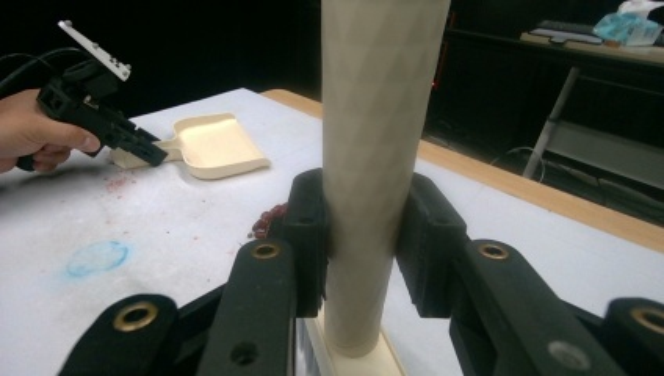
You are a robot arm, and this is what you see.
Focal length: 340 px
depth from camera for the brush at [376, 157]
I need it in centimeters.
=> Around 7.4 centimetres.
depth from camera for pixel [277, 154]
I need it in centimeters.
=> Around 48.9 centimetres.
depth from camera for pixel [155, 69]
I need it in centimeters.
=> Around 112.2 centimetres.
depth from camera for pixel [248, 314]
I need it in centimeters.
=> Around 5.4 centimetres.
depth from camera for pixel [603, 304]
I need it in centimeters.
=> Around 29.5 centimetres.
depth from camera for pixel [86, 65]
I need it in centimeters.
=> Around 36.0 centimetres.
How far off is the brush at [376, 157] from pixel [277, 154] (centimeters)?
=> Around 42.6 centimetres.
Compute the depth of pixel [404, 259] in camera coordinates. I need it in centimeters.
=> Around 9.0 centimetres.
